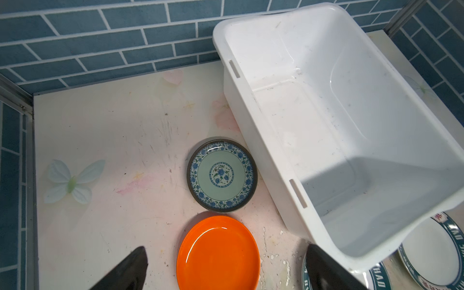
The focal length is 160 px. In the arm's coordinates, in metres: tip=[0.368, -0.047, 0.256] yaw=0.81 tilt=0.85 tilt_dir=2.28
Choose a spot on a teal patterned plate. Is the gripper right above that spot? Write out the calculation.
Teal patterned plate: at (222, 174)
Going straight down, the gripper lands at: (209, 235)
Error right in the picture ≈ 0.025 m
Error up in the picture ≈ 0.114 m
Picture right, in the arm's axes = (cos(yaw), sin(yaw)) = (cos(0.81), sin(0.81)) = (0.689, 0.724)
Picture up, in the arm's axes = (-sin(yaw), cos(yaw)) = (-0.724, 0.689)
Move = error right × picture right + error up × picture up = 0.025 × (0.689, 0.724) + 0.114 × (-0.724, 0.689) = (-0.065, 0.097) m
Goal = tip + move = (0.368, -0.047) + (-0.065, 0.097) = (0.303, 0.050) m
Length of the move = √((-0.065)² + 0.097²) = 0.117 m
Lined up (within 0.02 m)? 0.117 ≥ 0.02, so no
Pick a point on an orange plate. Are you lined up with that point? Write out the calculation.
Orange plate: at (218, 253)
Going straight down, the gripper lands at: (209, 235)
Error right in the picture ≈ 0.017 m
Error up in the picture ≈ -0.031 m
Picture right, in the arm's axes = (cos(yaw), sin(yaw)) = (cos(0.81), sin(0.81)) = (0.689, 0.724)
Picture up, in the arm's axes = (-sin(yaw), cos(yaw)) = (-0.724, 0.689)
Move = error right × picture right + error up × picture up = 0.017 × (0.689, 0.724) + (-0.031) × (-0.724, 0.689) = (0.034, -0.009) m
Goal = tip + move = (0.368, -0.047) + (0.034, -0.009) = (0.402, -0.056) m
Length of the move = √(0.034² + (-0.009)²) = 0.035 m
Lined up (within 0.02 m)? 0.035 ≥ 0.02, so no
